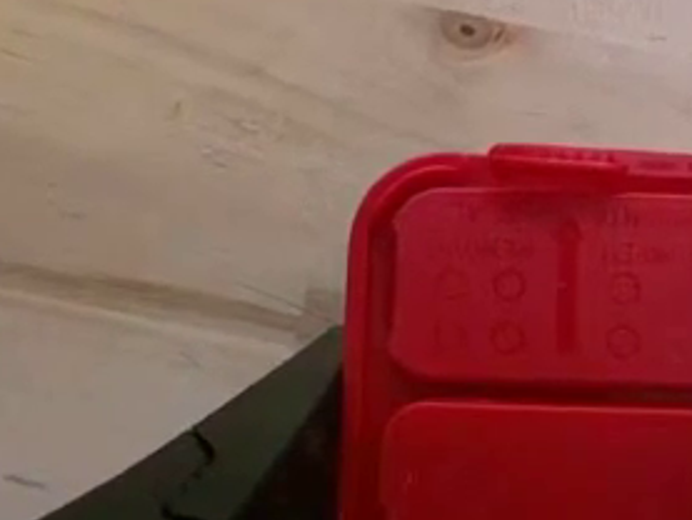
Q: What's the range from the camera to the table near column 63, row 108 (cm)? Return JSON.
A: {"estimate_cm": 18.9}
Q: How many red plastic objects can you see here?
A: Just one
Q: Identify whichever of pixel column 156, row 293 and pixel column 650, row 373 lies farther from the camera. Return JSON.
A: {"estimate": "pixel column 156, row 293"}
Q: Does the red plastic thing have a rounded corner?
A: Yes, it does
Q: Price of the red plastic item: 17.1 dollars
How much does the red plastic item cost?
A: It costs 17.1 dollars.
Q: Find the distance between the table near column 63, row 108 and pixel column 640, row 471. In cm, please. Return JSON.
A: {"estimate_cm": 15.1}
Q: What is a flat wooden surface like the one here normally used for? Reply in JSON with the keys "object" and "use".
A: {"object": "flat wooden surface", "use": "putting things on"}
